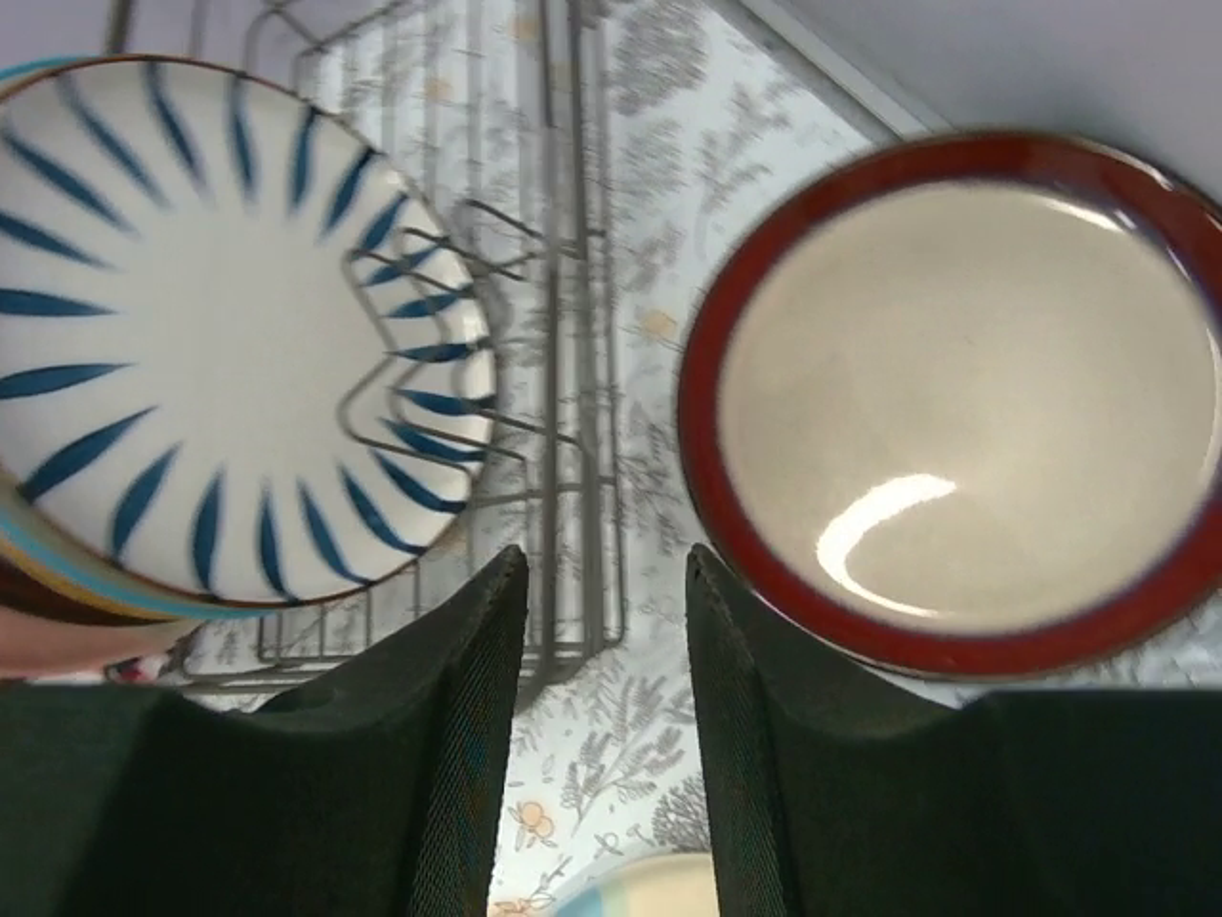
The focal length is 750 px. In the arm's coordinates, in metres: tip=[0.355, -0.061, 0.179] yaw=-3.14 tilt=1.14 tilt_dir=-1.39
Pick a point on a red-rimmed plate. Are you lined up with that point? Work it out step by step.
Red-rimmed plate: at (951, 373)
Going straight down, the gripper lands at: (761, 604)
Error right in the image ≈ 0.076 m
Error up in the image ≈ 0.084 m
Image right, in the arm's axes = (cos(yaw), sin(yaw)) = (cos(-3.14), sin(-3.14)) = (-1.000, -0.002)
Image up, in the arm's axes = (-sin(yaw), cos(yaw)) = (0.002, -1.000)
Move = error right × image right + error up × image up = 0.076 × (-1.000, -0.002) + 0.084 × (0.002, -1.000) = (-0.076, -0.084) m
Goal = tip + move = (0.355, -0.061) + (-0.076, -0.084) = (0.279, -0.145) m
Distance to move = √((-0.076)² + (-0.084)²) = 0.113 m
Lined up (within 0.02 m)? 0.113 ≥ 0.02, so no
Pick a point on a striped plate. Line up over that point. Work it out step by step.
Striped plate: at (201, 297)
Going straight down, the gripper lands at: (761, 604)
Error right in the image ≈ -0.162 m
Error up in the image ≈ 0.099 m
Image right, in the arm's axes = (cos(yaw), sin(yaw)) = (cos(-3.14), sin(-3.14)) = (-1.000, -0.002)
Image up, in the arm's axes = (-sin(yaw), cos(yaw)) = (0.002, -1.000)
Move = error right × image right + error up × image up = -0.162 × (-1.000, -0.002) + 0.099 × (0.002, -1.000) = (0.162, -0.099) m
Goal = tip + move = (0.355, -0.061) + (0.162, -0.099) = (0.517, -0.160) m
Distance to move = √(0.162² + (-0.099)²) = 0.190 m
Lined up to begin with (within 0.02 m)? 0.190 ≥ 0.02, so no
